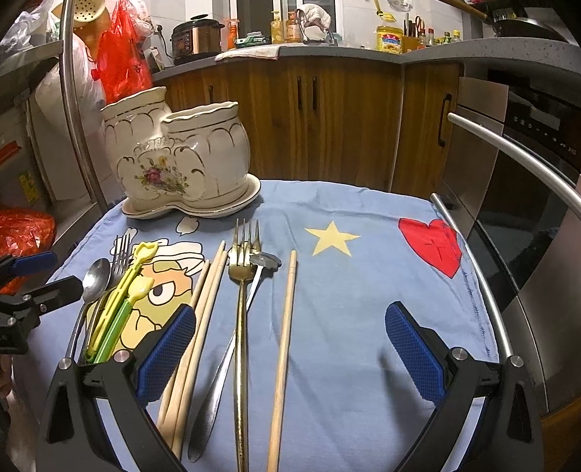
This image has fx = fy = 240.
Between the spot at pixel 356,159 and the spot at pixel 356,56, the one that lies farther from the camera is the spot at pixel 356,159.
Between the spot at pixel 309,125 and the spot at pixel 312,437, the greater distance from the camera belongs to the spot at pixel 309,125.
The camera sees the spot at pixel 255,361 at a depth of 12.8 cm.
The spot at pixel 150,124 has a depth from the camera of 18.8 cm.
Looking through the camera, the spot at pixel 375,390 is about 10.7 cm away.
